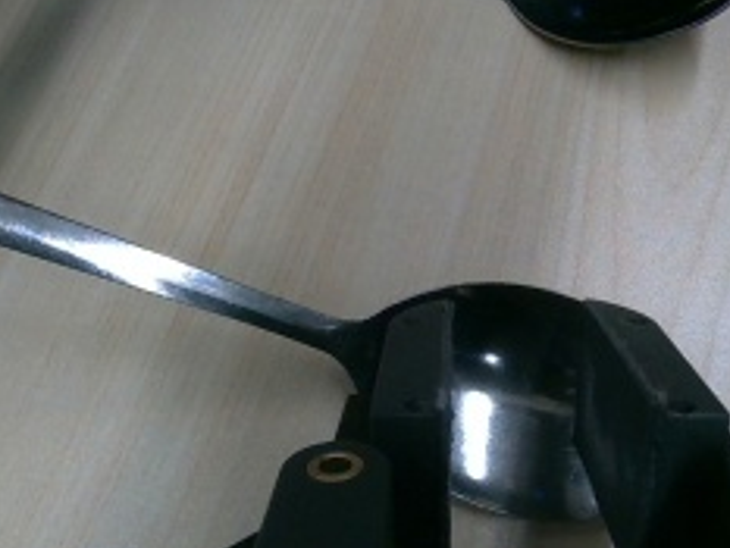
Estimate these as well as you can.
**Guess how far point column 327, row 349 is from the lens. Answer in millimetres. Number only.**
107

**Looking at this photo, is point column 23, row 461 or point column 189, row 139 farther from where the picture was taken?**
point column 189, row 139

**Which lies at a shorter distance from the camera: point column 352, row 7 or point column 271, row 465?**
point column 271, row 465

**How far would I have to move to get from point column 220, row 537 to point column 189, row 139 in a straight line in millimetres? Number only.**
78

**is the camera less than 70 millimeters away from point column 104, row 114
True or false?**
false

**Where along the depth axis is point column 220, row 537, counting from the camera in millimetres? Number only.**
113

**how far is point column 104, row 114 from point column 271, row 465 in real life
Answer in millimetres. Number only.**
82

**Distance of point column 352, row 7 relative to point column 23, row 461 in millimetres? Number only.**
110

